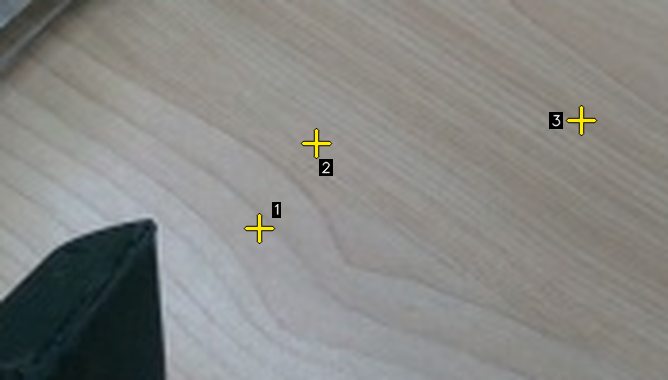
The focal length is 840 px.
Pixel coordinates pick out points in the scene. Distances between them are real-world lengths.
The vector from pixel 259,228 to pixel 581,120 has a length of 4.0 inches.
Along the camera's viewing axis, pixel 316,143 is 9.6 inches out.
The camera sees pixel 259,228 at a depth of 9.0 inches.
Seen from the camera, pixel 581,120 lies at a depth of 9.7 inches.
